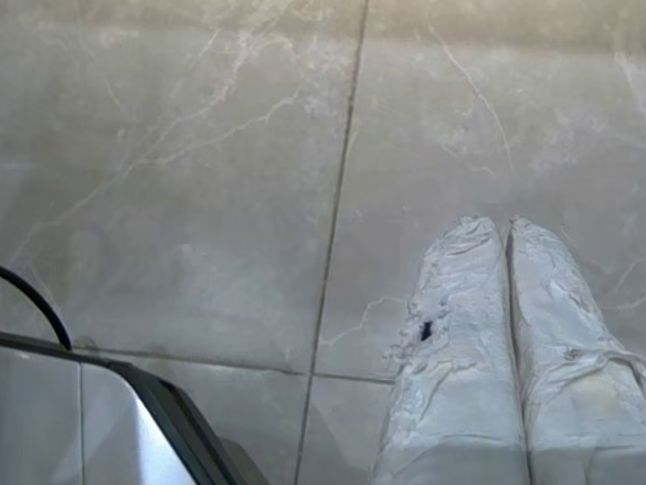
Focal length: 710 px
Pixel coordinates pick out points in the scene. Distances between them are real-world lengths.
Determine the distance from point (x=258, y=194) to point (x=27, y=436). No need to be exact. 336mm
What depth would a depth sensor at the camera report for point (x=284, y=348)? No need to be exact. 642mm
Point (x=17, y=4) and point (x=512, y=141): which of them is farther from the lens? point (x=17, y=4)
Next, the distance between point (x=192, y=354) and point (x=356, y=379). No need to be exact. 150mm
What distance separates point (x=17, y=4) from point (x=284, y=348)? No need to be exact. 464mm
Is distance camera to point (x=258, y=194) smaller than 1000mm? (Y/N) Y
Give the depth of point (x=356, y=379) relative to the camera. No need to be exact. 622mm
